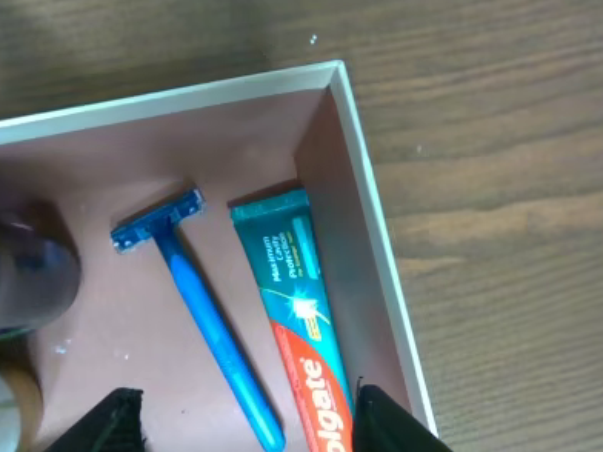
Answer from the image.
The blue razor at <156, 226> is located 130 millimetres from the end effector's fingertips.
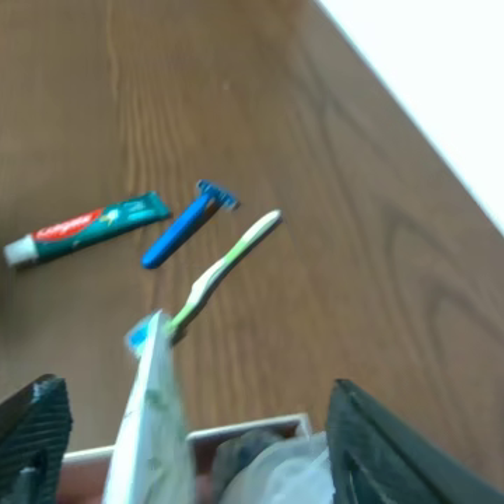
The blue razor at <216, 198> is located 353 millimetres from the end effector's fingertips.
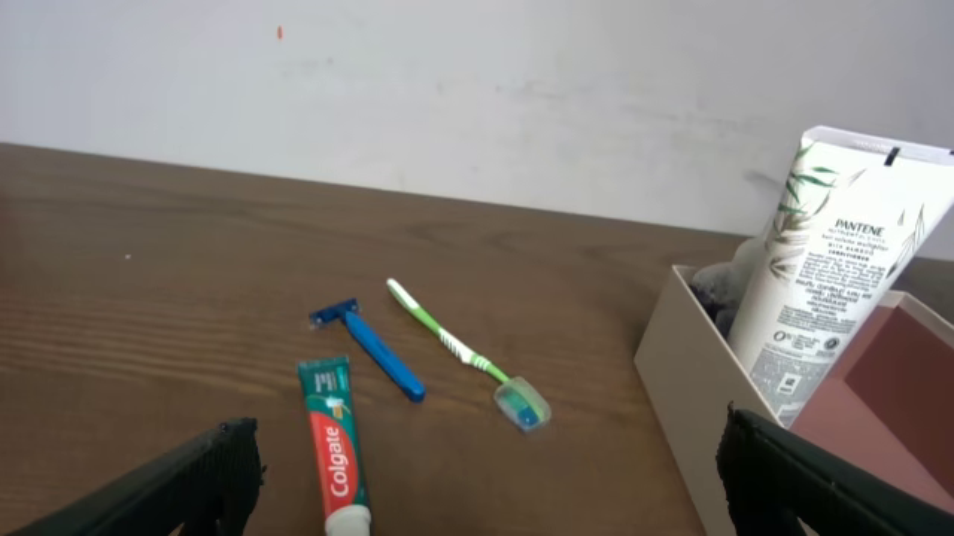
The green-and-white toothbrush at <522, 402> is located 231 millimetres from the end effector's fingertips.
